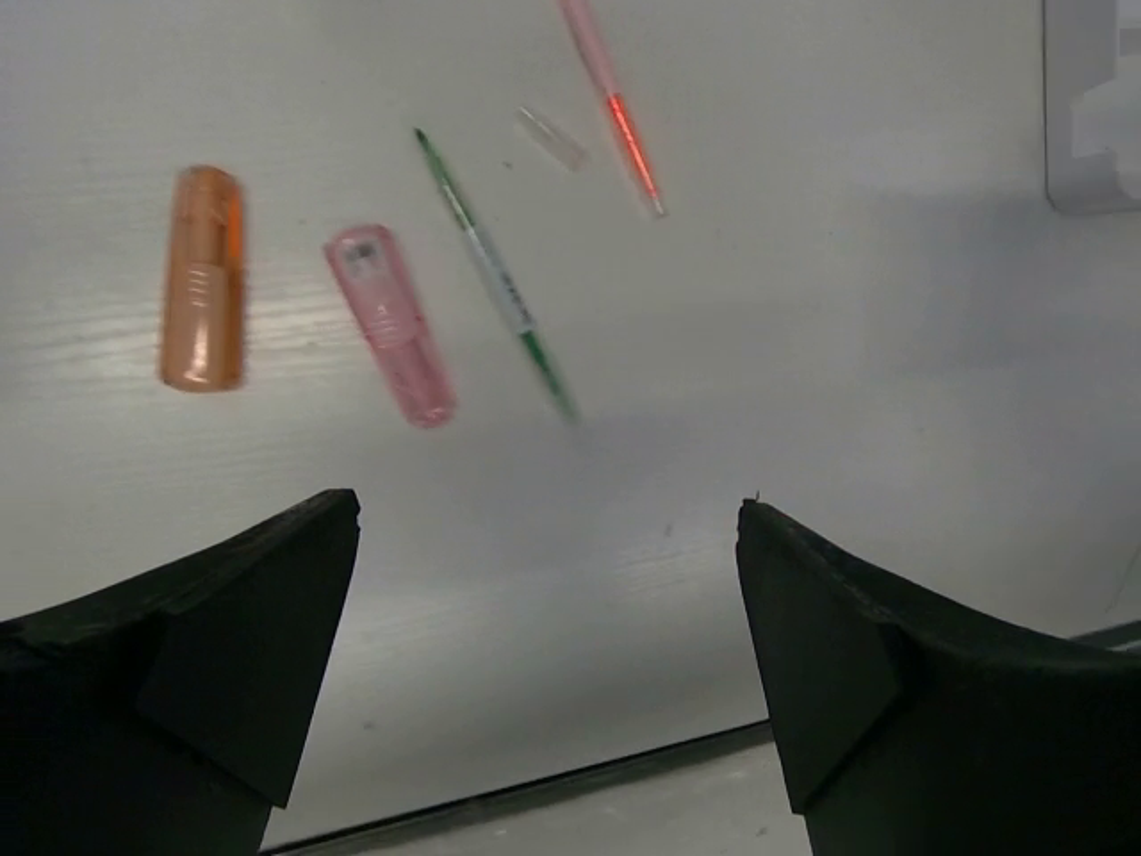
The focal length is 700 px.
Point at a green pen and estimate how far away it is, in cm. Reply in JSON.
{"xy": [505, 295], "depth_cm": 30.2}
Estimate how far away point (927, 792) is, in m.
0.07
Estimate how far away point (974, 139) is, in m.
0.35
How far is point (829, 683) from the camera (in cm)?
9.4
